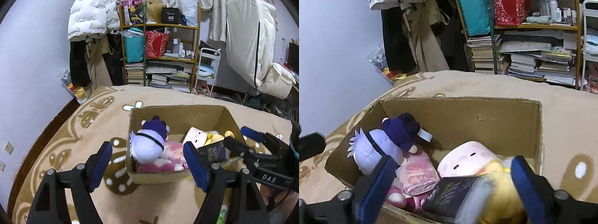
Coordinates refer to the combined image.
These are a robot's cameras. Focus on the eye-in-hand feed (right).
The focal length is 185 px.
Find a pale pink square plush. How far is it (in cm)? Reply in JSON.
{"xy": [468, 159], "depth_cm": 21.7}
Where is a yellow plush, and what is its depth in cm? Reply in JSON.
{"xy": [503, 207], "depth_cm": 13.3}
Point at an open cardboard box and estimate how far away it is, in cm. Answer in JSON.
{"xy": [462, 117], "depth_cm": 24.2}
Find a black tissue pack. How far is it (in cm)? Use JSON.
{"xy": [453, 193], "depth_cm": 15.1}
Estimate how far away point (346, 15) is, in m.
0.982
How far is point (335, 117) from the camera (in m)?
1.102
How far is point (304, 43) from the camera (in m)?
0.822
